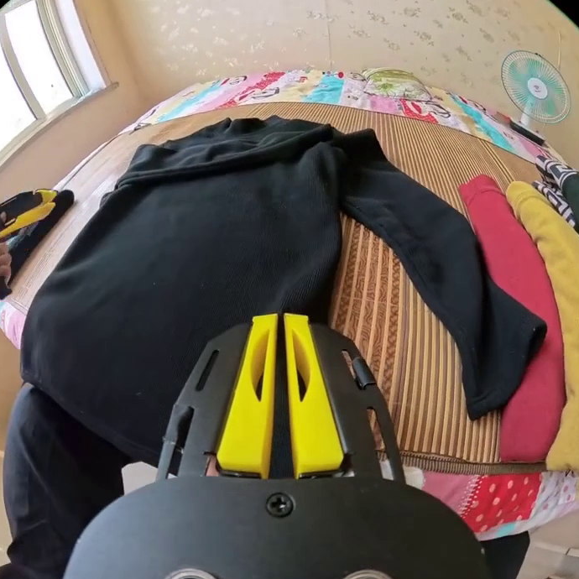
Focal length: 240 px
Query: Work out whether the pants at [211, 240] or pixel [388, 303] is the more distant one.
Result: The pants at [211, 240]
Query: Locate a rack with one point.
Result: Not found
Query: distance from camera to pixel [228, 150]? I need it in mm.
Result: About 444 millimeters
